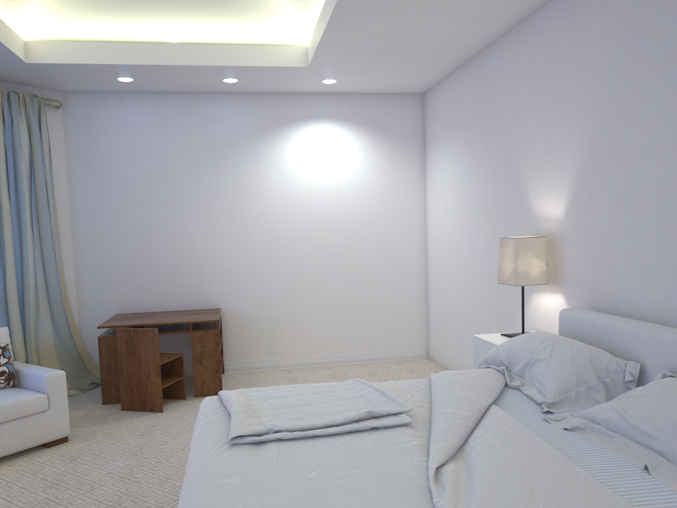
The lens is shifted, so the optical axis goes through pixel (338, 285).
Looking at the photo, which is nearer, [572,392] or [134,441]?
[572,392]

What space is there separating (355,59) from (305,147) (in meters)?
1.17

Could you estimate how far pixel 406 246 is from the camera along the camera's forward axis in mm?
5555

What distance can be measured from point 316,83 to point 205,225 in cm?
156

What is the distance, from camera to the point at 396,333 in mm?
5606

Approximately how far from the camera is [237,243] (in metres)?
5.28

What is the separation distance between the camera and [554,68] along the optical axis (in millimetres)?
3265

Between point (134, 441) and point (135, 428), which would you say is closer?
point (134, 441)

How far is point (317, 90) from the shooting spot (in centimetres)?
518

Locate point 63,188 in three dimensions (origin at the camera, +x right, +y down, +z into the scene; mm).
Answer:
(-2328, -824, 4962)

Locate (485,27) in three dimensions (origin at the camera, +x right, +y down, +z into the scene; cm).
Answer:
(93, -163, 370)

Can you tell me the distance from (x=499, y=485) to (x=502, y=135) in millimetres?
2903

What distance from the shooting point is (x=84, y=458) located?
3364 mm

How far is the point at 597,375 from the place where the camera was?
2.45 metres

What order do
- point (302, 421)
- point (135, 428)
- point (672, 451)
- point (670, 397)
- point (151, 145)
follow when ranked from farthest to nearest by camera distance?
point (151, 145)
point (135, 428)
point (302, 421)
point (670, 397)
point (672, 451)

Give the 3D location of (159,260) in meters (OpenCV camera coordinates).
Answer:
(-1.59, -0.22, 5.17)

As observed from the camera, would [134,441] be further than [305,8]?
No

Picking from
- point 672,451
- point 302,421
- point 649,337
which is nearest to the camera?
point 672,451

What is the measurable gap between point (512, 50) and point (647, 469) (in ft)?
9.36

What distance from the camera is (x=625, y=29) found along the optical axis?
2.67 m

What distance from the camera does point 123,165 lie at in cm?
505

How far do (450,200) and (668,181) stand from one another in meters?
2.52

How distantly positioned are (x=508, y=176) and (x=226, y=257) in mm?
2590
